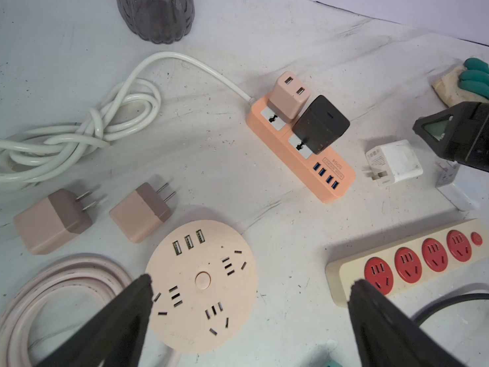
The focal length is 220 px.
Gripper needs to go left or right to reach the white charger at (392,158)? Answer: right
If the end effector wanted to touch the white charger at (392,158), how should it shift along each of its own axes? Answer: right 19cm, down 4cm and forward 22cm
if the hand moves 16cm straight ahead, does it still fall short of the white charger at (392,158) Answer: yes
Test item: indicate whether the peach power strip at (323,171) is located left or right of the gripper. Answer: right
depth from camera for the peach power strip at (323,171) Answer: 28cm
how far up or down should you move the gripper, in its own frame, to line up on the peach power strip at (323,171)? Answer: down 5cm
